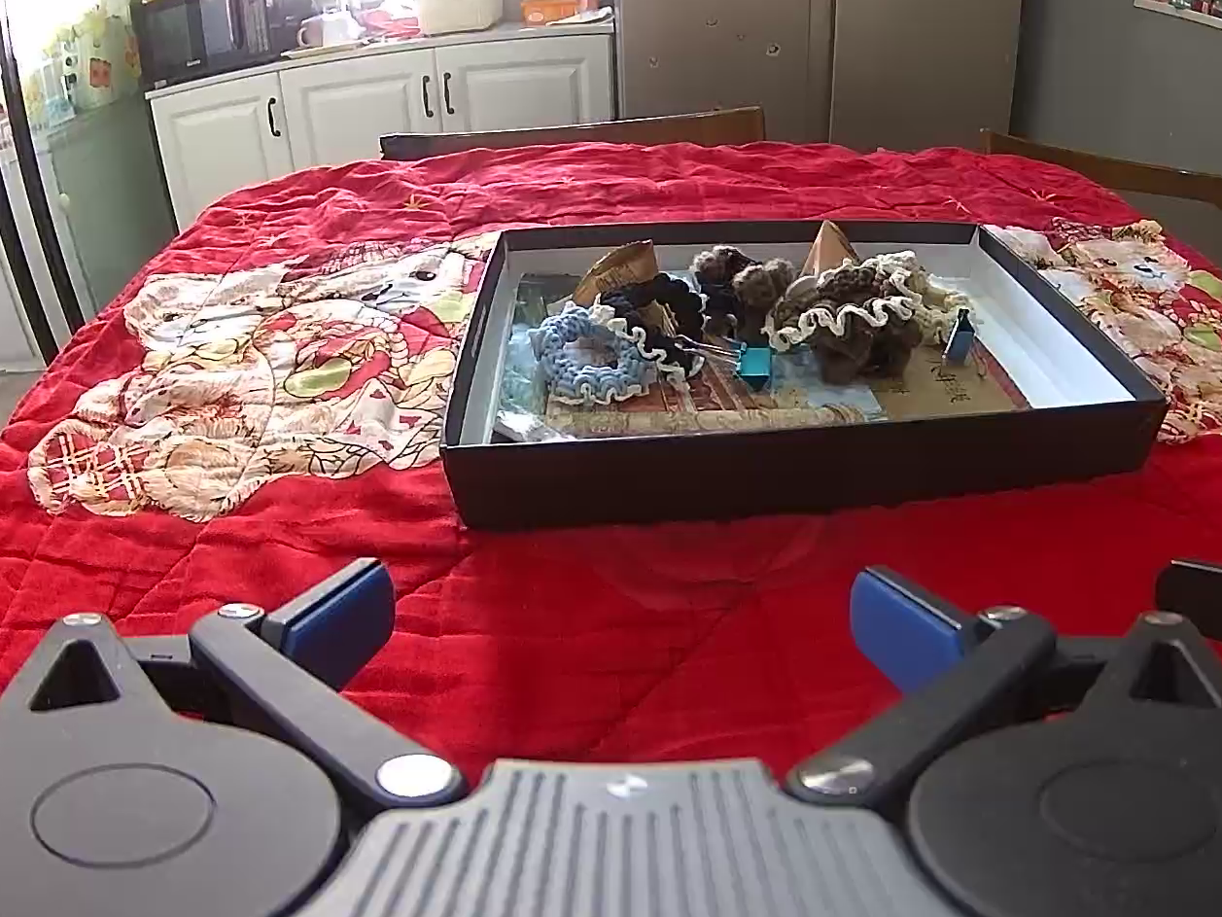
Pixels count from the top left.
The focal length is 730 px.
Between the black box at <1099, 426> and the image centre, which has the larger pixel x-coordinate, the object or the centre?
Answer: the object
To remove the part of the black box at <1099, 426> from the shot by discarding one half, left or right, which half goes?
Answer: right
